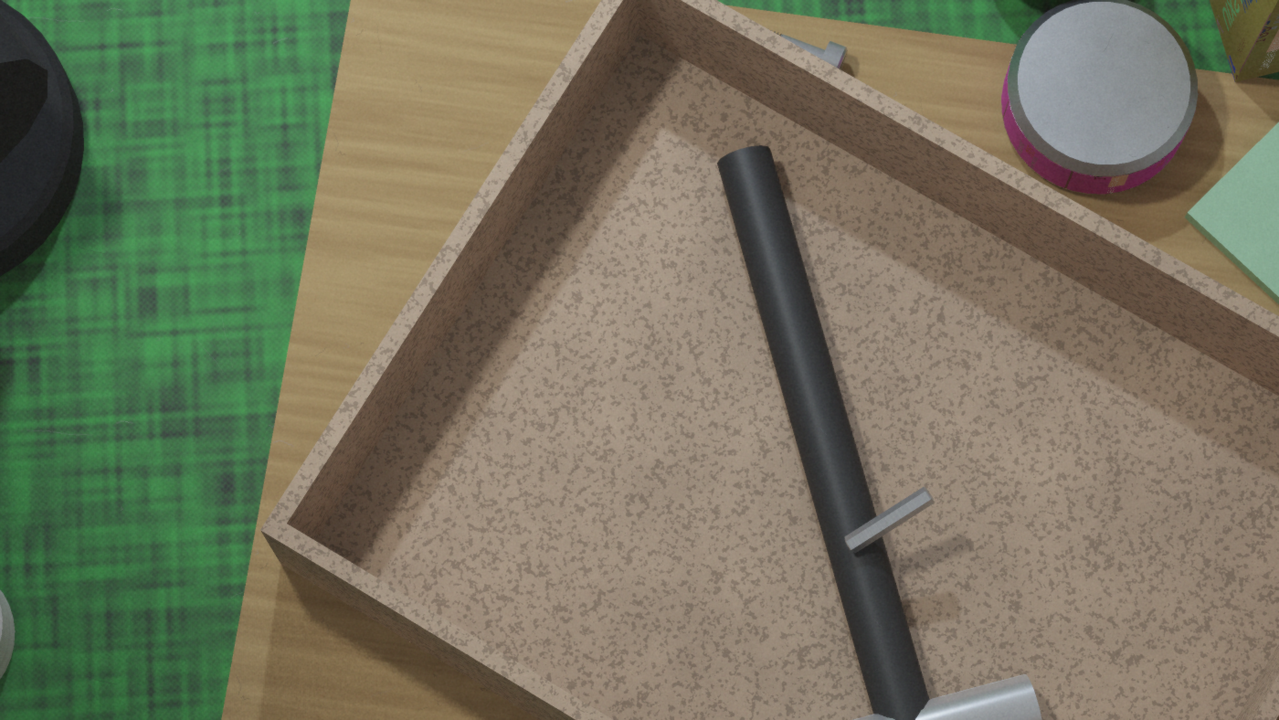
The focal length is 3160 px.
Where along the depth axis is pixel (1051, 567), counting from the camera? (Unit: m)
Around 1.38 m
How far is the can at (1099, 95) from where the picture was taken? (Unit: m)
Around 1.40 m
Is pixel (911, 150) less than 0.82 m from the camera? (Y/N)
N
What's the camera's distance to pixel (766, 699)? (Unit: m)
Around 1.37 m
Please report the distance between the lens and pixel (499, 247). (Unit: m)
Around 1.41 m
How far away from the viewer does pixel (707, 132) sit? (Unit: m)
Around 1.43 m
